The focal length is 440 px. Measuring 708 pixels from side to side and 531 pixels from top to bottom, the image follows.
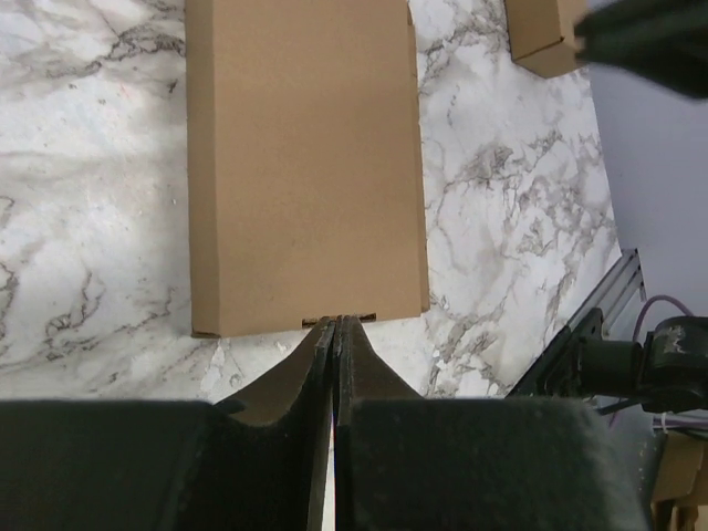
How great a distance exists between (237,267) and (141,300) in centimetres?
4.4

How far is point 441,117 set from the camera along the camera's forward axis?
35.0 cm

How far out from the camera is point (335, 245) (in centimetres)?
21.8

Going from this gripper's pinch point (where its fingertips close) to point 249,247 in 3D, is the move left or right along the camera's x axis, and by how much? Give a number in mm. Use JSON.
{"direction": "left", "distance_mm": 39}

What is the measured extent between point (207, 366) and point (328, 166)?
113 mm

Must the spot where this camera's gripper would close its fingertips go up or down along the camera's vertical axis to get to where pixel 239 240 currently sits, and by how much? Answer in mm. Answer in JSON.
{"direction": "up", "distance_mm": 31}

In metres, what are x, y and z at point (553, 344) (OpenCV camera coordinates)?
(0.217, 0.081, 0.480)

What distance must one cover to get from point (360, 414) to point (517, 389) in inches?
16.62

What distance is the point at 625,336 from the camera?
2.120ft

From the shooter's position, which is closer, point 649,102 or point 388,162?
point 388,162

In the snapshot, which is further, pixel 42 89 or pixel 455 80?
pixel 455 80

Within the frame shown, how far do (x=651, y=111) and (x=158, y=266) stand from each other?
69.7cm

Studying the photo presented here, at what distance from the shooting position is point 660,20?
0.185 metres

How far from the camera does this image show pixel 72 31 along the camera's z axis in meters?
0.171

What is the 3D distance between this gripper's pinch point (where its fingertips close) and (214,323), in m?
0.060

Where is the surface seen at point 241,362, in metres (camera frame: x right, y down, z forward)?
(-0.058, 0.045, 0.214)

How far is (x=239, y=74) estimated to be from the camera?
185 millimetres

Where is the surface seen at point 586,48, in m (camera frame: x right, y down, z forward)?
(0.106, -0.103, 0.198)

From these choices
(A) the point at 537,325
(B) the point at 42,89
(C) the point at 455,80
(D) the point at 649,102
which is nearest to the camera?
(B) the point at 42,89

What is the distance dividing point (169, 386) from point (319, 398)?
5.04 inches

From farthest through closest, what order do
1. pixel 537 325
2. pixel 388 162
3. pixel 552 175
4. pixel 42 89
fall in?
1. pixel 552 175
2. pixel 537 325
3. pixel 388 162
4. pixel 42 89

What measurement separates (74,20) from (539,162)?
1.433ft

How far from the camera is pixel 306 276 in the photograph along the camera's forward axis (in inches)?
8.07

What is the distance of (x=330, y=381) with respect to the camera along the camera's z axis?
11.0 centimetres

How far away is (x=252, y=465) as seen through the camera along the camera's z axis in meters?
0.048

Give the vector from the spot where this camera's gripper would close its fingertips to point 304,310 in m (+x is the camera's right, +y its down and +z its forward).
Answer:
(-0.018, 0.000, 0.054)

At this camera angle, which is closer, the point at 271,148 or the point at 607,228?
the point at 271,148
